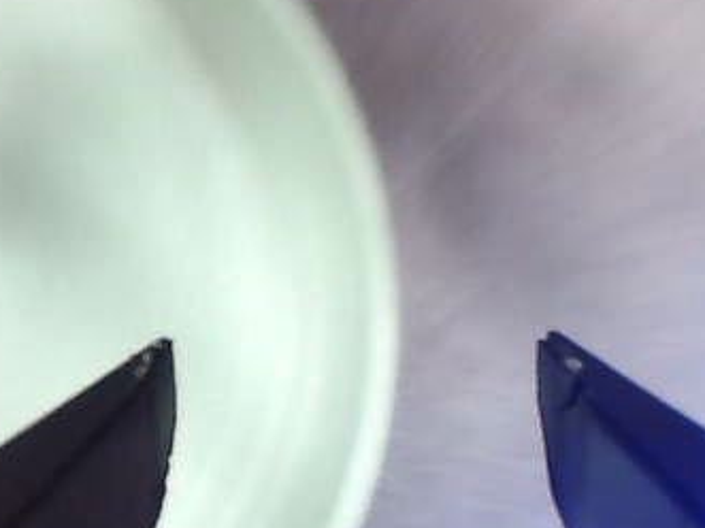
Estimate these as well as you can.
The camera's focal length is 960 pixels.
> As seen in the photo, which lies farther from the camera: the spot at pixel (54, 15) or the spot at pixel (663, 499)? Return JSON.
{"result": "spot at pixel (54, 15)"}
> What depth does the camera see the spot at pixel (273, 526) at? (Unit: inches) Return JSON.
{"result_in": 7.6}
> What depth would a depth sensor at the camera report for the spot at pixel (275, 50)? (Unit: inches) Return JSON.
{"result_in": 6.9}
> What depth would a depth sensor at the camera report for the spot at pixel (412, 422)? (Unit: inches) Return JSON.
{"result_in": 7.9}
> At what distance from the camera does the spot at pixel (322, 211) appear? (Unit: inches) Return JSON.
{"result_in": 7.2}
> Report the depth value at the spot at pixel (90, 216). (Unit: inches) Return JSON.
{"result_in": 7.6}
